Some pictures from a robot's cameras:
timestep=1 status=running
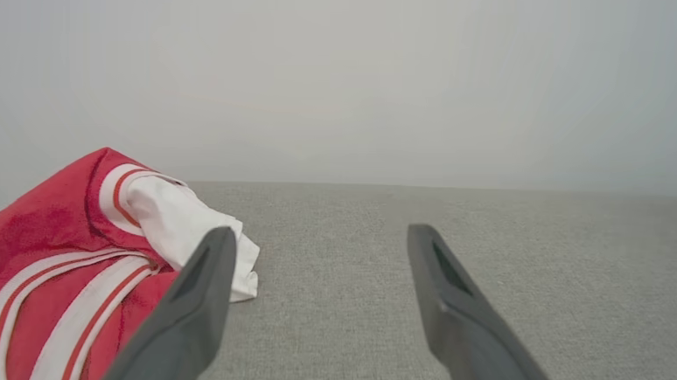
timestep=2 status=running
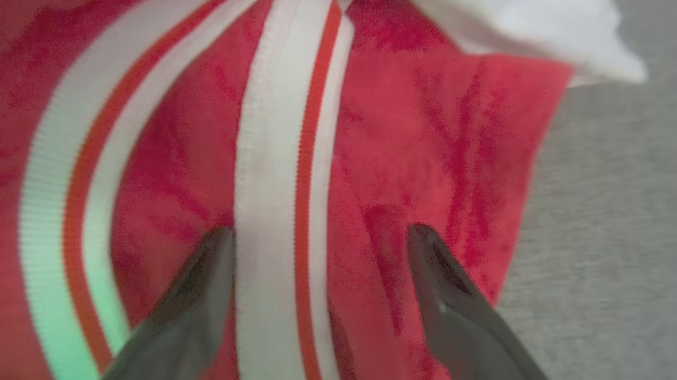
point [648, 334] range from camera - 5 inches
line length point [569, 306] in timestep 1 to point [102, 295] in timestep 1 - 12 inches
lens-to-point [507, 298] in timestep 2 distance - 5 inches
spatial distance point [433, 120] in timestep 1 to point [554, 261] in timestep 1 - 12 inches
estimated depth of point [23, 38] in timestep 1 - 20 inches
